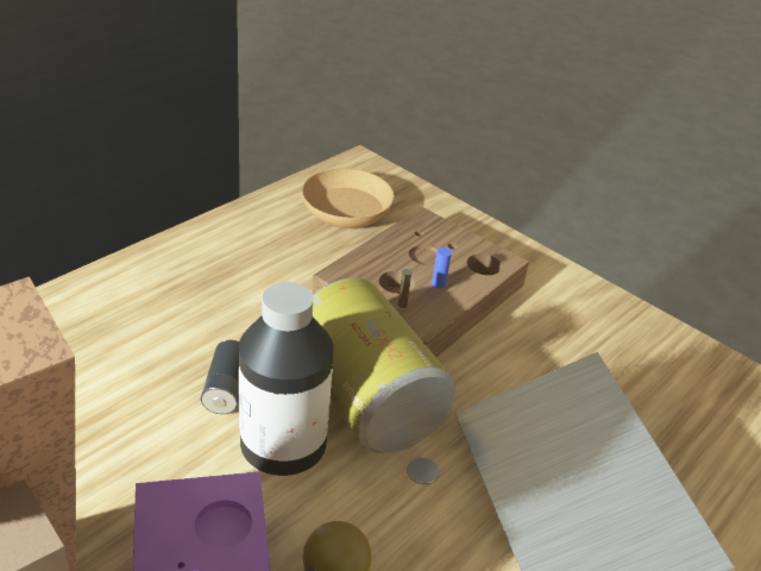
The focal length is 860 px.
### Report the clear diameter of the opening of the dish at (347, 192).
84 mm

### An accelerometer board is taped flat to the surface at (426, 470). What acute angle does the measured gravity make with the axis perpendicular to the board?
0 deg

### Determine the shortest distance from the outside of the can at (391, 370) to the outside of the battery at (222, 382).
33 mm

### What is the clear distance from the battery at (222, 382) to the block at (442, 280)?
90 mm

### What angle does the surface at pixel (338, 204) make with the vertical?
90 deg

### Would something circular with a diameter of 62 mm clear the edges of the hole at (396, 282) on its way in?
no

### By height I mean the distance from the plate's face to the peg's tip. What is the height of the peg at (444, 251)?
33 mm

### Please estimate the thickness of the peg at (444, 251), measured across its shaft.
11 mm

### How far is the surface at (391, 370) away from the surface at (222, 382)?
123 mm

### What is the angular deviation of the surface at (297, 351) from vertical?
33 deg

